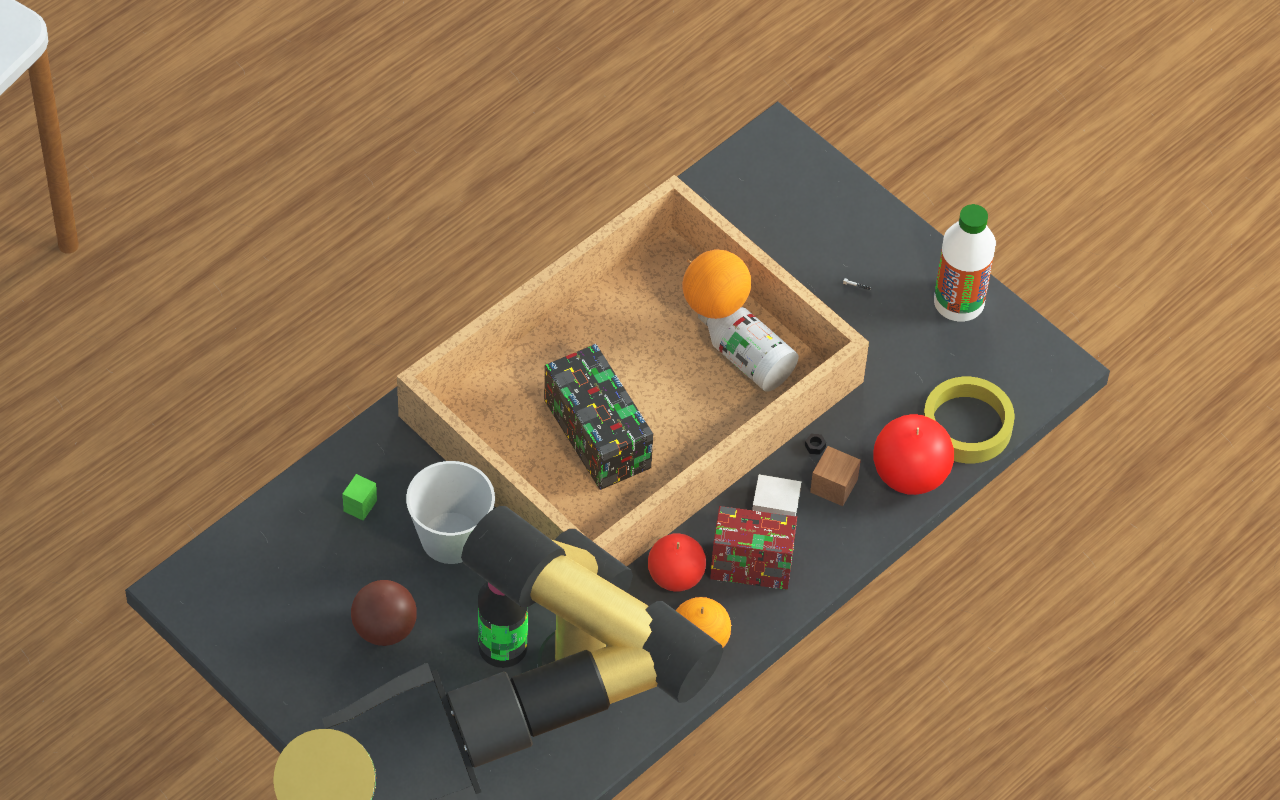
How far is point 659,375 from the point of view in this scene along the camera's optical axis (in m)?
3.907

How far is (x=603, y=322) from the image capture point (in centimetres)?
394.4

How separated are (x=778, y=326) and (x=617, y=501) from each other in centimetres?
28.7

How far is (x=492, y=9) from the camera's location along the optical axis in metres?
5.318

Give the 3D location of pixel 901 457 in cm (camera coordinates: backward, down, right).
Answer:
(-377.7, 6.0, 27.1)

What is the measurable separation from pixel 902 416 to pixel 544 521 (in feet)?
1.301

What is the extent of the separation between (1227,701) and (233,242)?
1503 millimetres

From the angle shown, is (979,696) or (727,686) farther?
(979,696)

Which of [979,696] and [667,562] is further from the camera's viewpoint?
[979,696]

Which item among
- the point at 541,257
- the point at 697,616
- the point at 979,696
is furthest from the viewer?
the point at 541,257

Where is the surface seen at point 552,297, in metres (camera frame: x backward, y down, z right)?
(-3.920, -0.110, -0.094)

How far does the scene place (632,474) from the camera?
382.9 cm

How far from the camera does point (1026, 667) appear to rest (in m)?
4.717

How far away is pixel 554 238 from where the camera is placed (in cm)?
508.5

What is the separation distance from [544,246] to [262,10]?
592 mm

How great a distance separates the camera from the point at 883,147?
5194 millimetres

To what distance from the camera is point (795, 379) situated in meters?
3.909
